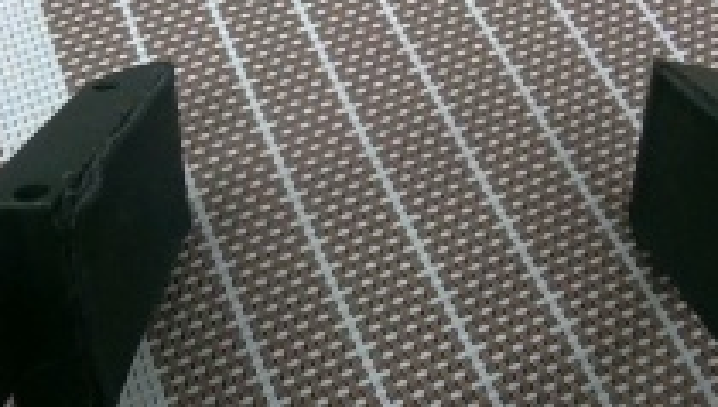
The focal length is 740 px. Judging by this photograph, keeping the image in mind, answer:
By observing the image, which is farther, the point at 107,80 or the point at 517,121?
the point at 517,121

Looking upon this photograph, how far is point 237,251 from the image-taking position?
0.126m

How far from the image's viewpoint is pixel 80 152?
8.2 cm

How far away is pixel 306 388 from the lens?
119mm

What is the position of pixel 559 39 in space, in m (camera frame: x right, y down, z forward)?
(0.039, -0.032, 0.141)

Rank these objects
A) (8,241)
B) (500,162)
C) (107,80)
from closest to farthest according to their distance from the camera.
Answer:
(8,241) < (107,80) < (500,162)

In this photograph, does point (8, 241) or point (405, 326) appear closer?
point (8, 241)

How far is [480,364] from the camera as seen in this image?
0.120 m

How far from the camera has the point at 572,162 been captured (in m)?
0.132

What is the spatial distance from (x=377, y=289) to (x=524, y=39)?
0.057m

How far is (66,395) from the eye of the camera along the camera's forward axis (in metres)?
0.082

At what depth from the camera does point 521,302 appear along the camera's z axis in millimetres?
124

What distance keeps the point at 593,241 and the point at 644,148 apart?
0.025 metres

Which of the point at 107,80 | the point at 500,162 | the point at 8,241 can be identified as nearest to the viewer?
the point at 8,241

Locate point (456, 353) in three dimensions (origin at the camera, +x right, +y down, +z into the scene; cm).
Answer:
(1.6, 2.4, 12.1)

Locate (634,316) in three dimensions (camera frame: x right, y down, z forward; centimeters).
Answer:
(4.5, 1.8, 12.2)

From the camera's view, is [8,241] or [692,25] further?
[692,25]

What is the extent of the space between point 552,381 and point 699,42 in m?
0.072

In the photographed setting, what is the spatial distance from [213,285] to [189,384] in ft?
0.052

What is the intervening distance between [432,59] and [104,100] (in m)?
0.066

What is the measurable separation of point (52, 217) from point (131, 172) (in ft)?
0.058

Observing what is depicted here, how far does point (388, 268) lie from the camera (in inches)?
5.00

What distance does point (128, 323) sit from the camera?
8.9cm
